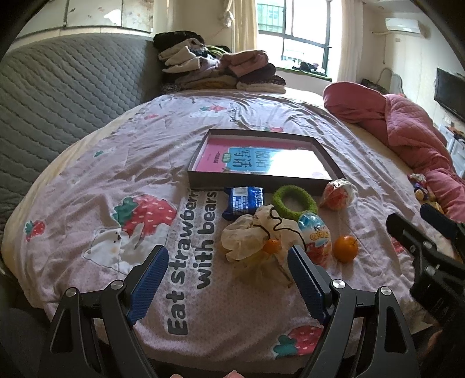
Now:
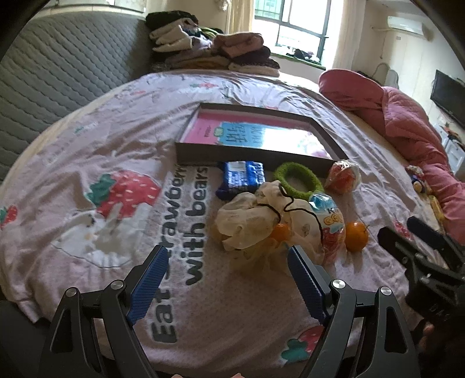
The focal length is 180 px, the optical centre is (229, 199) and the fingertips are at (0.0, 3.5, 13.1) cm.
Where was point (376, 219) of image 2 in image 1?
[369, 232]
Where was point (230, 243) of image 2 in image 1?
[231, 255]
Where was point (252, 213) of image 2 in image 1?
[248, 232]
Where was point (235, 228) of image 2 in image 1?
[234, 244]
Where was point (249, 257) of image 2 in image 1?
[245, 266]
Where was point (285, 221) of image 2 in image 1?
[276, 237]
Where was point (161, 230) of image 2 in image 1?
[177, 245]
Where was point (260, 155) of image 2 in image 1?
[262, 180]
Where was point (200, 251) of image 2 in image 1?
[209, 262]
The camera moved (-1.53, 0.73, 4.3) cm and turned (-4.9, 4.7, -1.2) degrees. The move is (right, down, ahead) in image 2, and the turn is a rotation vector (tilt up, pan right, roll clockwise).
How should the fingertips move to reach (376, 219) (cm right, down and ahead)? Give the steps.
Match in image 1: (369, 232)
Lens distortion: too large to triangulate
Depth by eye ≈ 21.3 cm
Right of the camera ≈ 23.3 cm
Down from the camera ≈ 3.2 cm
From the fingertips = (right, down, depth) - fingertips = (23.3, 3.2, 21.3) - (0.0, 3.5, 13.1) = (23.3, -0.3, 8.2) cm
Between the fingers? no
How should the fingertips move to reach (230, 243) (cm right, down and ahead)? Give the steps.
Match in image 1: (231, 255)
Lens distortion: too large to triangulate
Depth by eye ≈ 14.3 cm
Right of the camera = (x - centre x) * depth / focal length = (230 - 229) * 14.3 / 180 = 0.1 cm
Down from the camera = (y - centre y) * depth / focal length = (243 - 199) * 14.3 / 180 = 3.5 cm
From the fingertips = (right, down, depth) - fingertips = (0.1, 3.5, 14.3) - (0.0, 3.5, 13.1) = (0.1, 0.0, 1.2) cm
Between the fingers? maybe
